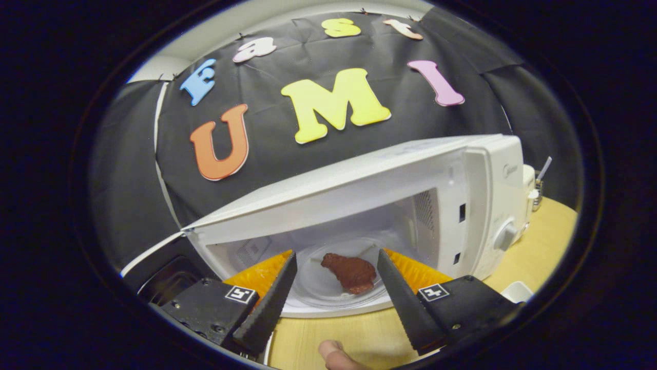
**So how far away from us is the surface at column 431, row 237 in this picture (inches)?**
The depth is 6.9 in.

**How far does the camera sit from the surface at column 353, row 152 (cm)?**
About 54.1 cm.

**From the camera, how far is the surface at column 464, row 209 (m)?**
It's 0.134 m away.

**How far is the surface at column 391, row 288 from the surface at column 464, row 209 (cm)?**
Around 12.2 cm, point to point.

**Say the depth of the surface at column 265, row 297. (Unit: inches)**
Roughly 2.8 in from the viewpoint.

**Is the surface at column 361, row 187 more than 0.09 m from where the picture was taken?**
Yes

